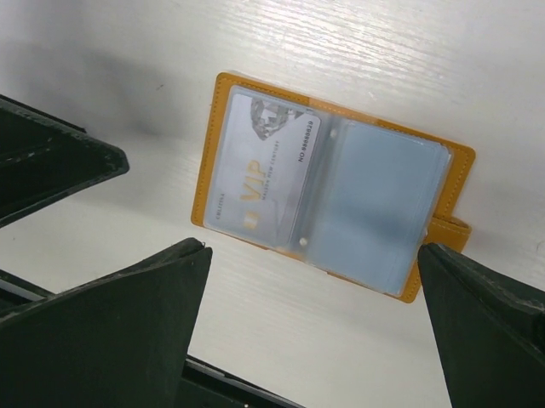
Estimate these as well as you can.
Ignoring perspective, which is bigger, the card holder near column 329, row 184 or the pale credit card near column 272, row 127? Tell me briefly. Looks like the card holder.
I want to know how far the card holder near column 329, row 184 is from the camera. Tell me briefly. 22.3 cm.
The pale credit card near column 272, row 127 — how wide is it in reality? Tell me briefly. 5.8 cm, roughly.
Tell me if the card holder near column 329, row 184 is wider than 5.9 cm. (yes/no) Yes
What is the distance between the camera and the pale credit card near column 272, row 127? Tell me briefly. Close to 22.1 cm.
